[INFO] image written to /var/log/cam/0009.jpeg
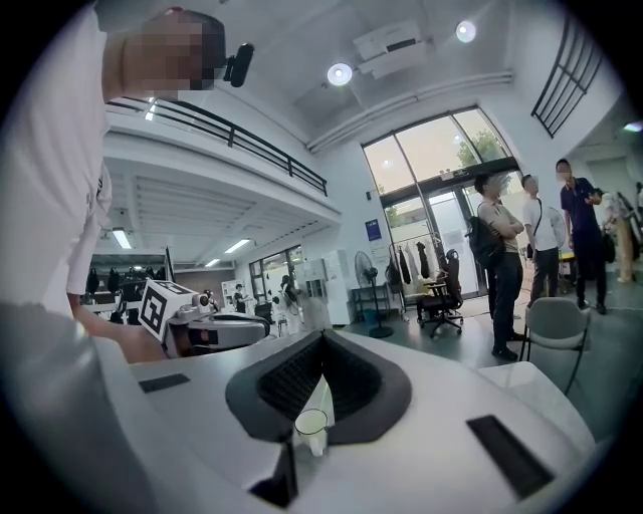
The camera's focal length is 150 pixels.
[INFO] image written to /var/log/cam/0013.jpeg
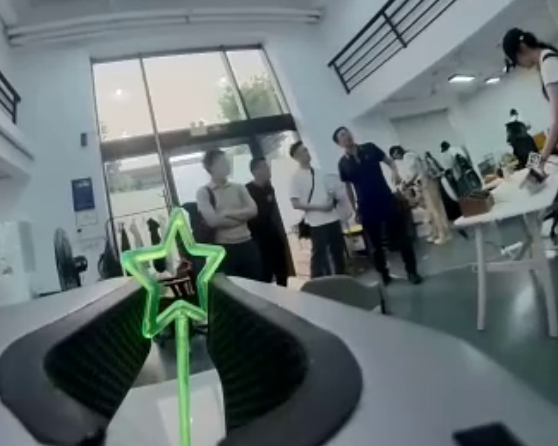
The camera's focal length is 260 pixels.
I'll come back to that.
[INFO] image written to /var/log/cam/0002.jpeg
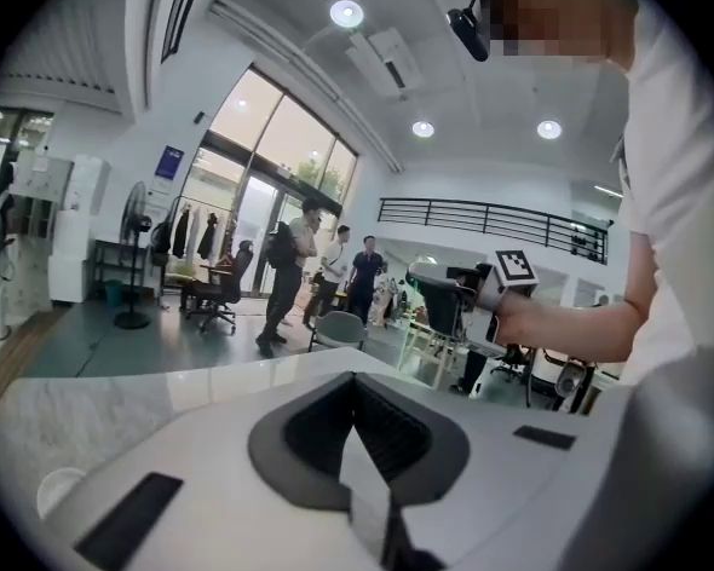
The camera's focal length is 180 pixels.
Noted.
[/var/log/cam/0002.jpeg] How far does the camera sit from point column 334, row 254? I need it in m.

2.82

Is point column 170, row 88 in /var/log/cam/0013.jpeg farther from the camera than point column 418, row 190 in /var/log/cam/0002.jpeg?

no

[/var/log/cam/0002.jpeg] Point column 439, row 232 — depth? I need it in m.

4.43

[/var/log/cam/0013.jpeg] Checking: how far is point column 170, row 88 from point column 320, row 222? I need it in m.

3.21

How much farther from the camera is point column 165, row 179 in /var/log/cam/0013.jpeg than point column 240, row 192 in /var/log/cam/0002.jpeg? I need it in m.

0.89

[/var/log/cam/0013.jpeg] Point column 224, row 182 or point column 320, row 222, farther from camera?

point column 320, row 222

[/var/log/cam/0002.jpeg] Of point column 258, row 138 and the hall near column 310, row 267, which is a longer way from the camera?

hall near column 310, row 267

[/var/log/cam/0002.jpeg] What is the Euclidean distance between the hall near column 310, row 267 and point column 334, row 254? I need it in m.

1.43

